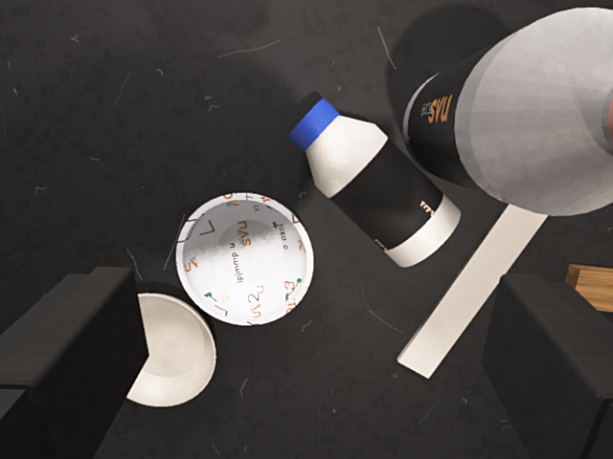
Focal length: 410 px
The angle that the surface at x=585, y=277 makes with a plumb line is 90 degrees.
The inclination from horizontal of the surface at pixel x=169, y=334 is 0 degrees.
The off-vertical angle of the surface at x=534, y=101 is 31 degrees.
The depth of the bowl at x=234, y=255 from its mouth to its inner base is 2.1 cm.
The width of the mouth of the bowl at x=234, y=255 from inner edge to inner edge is 8.0 cm.
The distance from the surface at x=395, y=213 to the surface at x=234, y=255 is 11.7 cm.
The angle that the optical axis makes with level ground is 77 degrees.
